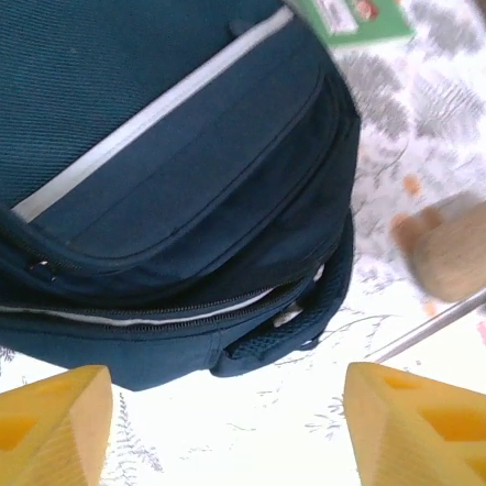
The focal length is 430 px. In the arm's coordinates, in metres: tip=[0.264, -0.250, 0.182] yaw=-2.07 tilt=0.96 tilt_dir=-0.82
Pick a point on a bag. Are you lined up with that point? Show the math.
Bag: at (107, 126)
Spot straight below the gripper: (100, 409)
Gap right in the picture ≈ -0.022 m
Gap up in the picture ≈ 0.134 m
Picture right, in the arm's axes = (cos(yaw), sin(yaw)) = (cos(-2.07), sin(-2.07)) = (-0.479, -0.878)
Picture up, in the arm's axes = (-sin(yaw), cos(yaw)) = (0.878, -0.479)
Move = gap right * picture right + gap up * picture up = -0.022 * (-0.479, -0.878) + 0.134 * (0.878, -0.479) = (0.128, -0.045) m
New position = tip + move = (0.264, -0.250) + (0.128, -0.045) = (0.392, -0.295) m
Length of the move = sqrt(0.128^2 + (-0.045)^2) = 0.136 m
Lined up (within 0.02 m)? 0.136 >= 0.02, so no
